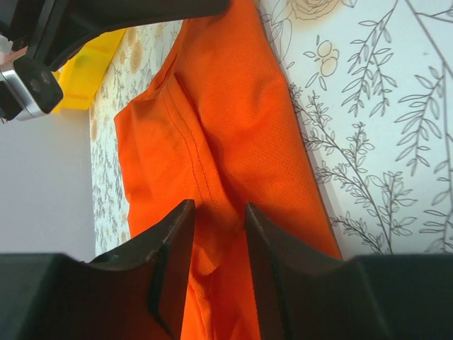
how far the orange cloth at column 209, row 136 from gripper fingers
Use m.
Estimated at 0.049 metres.
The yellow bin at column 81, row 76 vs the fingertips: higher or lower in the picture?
The yellow bin at column 81, row 76 is higher in the picture.
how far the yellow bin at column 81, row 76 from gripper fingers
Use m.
Estimated at 0.400 metres.
